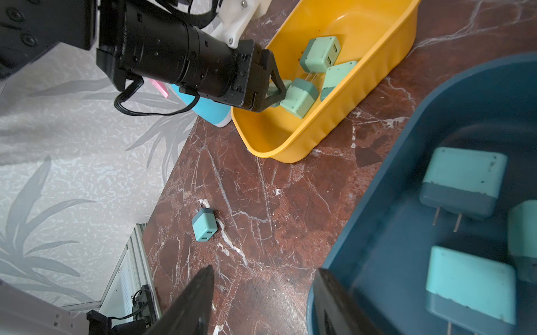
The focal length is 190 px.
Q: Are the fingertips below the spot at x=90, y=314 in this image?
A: No.
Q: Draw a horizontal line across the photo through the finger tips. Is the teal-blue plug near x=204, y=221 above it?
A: Yes.
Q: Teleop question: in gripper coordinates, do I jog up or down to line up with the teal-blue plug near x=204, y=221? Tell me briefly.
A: Move down.
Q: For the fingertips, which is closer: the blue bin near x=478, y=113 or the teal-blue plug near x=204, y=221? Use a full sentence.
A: If you compare the blue bin and the teal-blue plug near x=204, y=221, the one nearest the gripper jaws is the blue bin.
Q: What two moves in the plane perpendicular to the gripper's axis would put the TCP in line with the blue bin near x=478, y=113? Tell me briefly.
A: Shift 0.177 m right and 0.056 m up.
